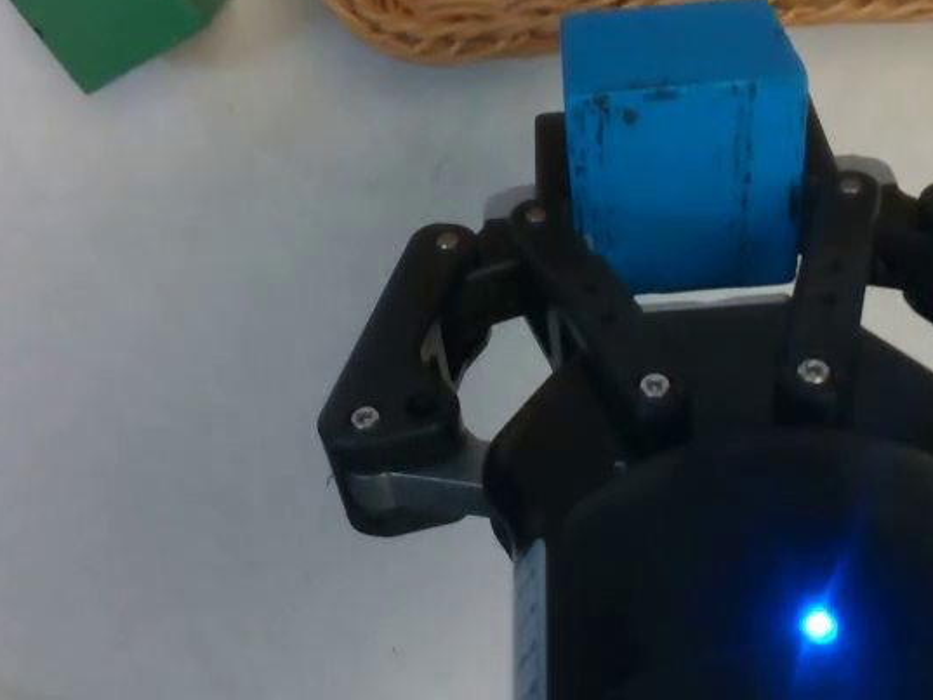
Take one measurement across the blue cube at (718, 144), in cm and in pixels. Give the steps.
True size ≈ 4.2 cm
Edge pixels: (568, 155), (805, 138)
Size in pixels = √((805 − 568)² + (155 − 138)²) = 238 px
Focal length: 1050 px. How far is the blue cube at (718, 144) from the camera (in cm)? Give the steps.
Depth = focal length × true size / size in pixels = 1050 × 4.2 / 238 = 18.5 cm
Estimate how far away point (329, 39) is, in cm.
39.3
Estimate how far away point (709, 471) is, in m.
0.121
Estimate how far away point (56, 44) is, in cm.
34.4
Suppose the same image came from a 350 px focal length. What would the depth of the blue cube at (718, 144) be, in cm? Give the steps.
Depth = focal length × true size / size in pixels = 350 × 4.2 / 238 = 6.2 cm
